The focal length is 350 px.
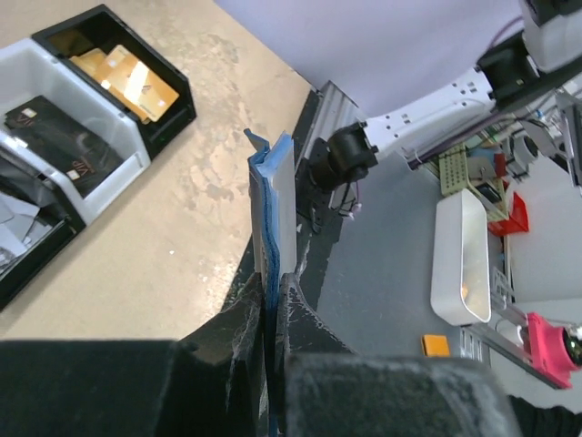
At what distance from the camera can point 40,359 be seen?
0.104ft

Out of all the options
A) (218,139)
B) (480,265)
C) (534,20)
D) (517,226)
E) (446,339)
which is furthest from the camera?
(517,226)

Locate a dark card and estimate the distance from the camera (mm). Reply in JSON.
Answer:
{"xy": [55, 137], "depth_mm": 425}

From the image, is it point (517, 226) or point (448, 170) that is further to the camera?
point (517, 226)

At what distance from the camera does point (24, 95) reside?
1.391ft

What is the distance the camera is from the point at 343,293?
63.4 centimetres

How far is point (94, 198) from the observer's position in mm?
408

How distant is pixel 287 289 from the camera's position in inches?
4.76

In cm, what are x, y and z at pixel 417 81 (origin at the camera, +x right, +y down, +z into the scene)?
(27.8, -31.8, 79.9)

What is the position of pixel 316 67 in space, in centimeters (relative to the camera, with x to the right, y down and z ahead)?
(4.9, -36.9, 84.6)

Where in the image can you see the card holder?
(275, 206)

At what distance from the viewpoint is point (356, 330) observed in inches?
24.41

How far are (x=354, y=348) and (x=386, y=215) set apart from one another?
1.051 feet

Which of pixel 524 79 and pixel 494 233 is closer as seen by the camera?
pixel 524 79

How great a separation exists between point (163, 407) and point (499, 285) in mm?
3185

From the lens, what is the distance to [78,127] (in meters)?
0.450

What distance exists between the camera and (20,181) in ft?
1.197

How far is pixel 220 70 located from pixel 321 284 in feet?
1.446

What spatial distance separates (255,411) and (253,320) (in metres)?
0.022
